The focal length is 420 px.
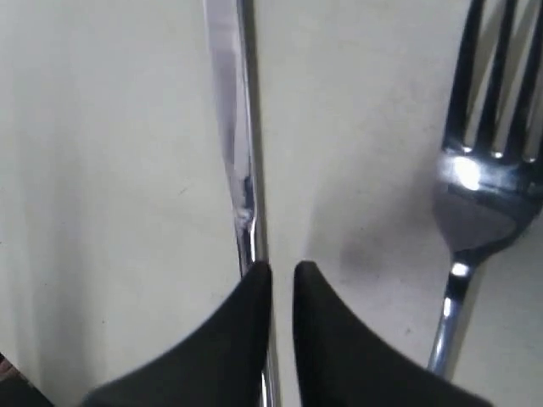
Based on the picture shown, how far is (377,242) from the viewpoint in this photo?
0.12 metres

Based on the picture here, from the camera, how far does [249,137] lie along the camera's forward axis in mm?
140

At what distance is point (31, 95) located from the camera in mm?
213

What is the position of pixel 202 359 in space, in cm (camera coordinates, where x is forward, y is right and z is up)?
(6.8, -1.1, -2.8)

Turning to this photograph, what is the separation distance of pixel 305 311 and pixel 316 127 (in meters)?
0.06

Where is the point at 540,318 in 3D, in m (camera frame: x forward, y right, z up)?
(0.105, 0.067, -0.033)

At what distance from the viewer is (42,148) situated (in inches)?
8.71

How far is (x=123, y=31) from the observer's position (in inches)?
6.42

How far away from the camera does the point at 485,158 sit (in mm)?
102

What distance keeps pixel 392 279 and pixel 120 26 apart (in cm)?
13.6

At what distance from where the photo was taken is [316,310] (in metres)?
0.09

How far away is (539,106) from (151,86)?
12.8 centimetres

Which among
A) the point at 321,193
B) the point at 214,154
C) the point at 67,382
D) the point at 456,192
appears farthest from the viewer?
the point at 67,382

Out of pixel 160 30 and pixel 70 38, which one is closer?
pixel 160 30

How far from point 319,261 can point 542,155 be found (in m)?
0.07

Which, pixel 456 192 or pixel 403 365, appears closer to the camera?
pixel 403 365

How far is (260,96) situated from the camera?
13.5 cm

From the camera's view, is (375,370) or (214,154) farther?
(214,154)

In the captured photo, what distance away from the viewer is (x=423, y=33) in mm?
103

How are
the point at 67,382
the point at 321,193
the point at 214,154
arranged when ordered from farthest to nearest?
the point at 67,382 > the point at 214,154 > the point at 321,193

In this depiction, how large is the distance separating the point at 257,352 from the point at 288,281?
0.188 feet

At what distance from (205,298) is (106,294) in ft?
0.25

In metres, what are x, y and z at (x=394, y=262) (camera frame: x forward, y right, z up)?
(0.124, 0.037, -0.022)
